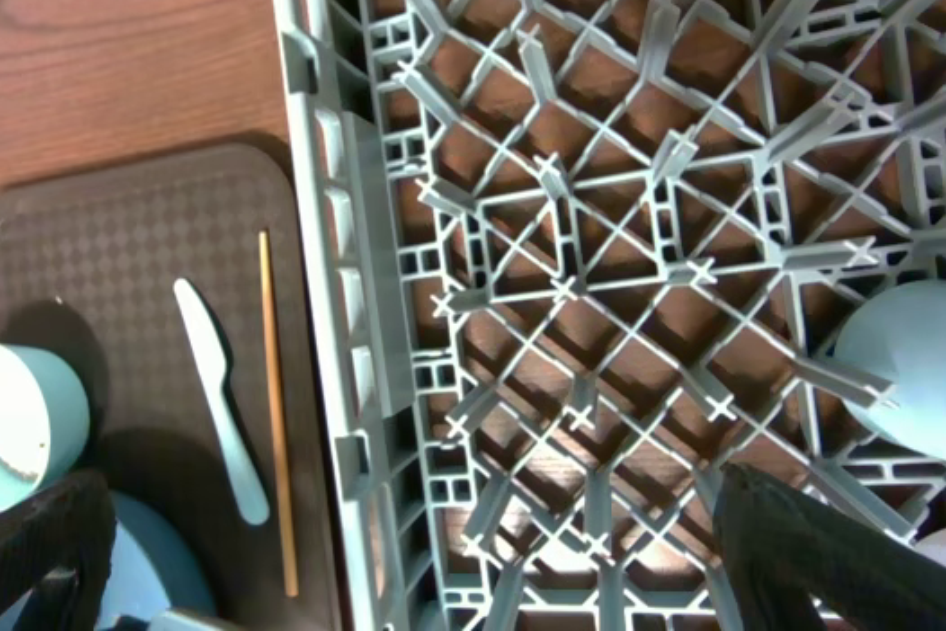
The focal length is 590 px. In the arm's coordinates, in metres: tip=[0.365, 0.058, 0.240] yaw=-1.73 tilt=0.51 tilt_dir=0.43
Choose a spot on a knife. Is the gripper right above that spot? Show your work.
Knife: at (211, 358)
Spot straight below the gripper: (548, 365)
Offset right in the picture ≈ -0.222 m
Offset up in the picture ≈ -0.006 m
Picture right, in the arm's axes = (cos(yaw), sin(yaw)) = (cos(-1.73), sin(-1.73)) = (-0.159, -0.987)
Picture up, in the arm's axes = (-sin(yaw), cos(yaw)) = (0.987, -0.159)
Move = offset right * picture right + offset up * picture up = -0.222 * (-0.159, -0.987) + (-0.006) * (0.987, -0.159) = (0.029, 0.220) m
Target = tip + move = (0.365, 0.058) + (0.029, 0.220) = (0.394, 0.278) m
Length of the move = sqrt(0.029^2 + 0.220^2) = 0.222 m
Lined up (within 0.02 m)? 0.222 >= 0.02, so no
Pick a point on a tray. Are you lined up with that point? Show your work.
Tray: at (83, 243)
Spot straight below the gripper: (548, 365)
Offset right in the picture ≈ -0.336 m
Offset up in the picture ≈ 0.074 m
Picture right, in the arm's axes = (cos(yaw), sin(yaw)) = (cos(-1.73), sin(-1.73)) = (-0.159, -0.987)
Picture up, in the arm's axes = (-sin(yaw), cos(yaw)) = (0.987, -0.159)
Move = offset right * picture right + offset up * picture up = -0.336 * (-0.159, -0.987) + 0.074 * (0.987, -0.159) = (0.126, 0.320) m
Target = tip + move = (0.365, 0.058) + (0.126, 0.320) = (0.491, 0.378) m
Length of the move = sqrt(0.126^2 + 0.320^2) = 0.344 m
Lined up (within 0.02 m)? 0.344 >= 0.02, so no
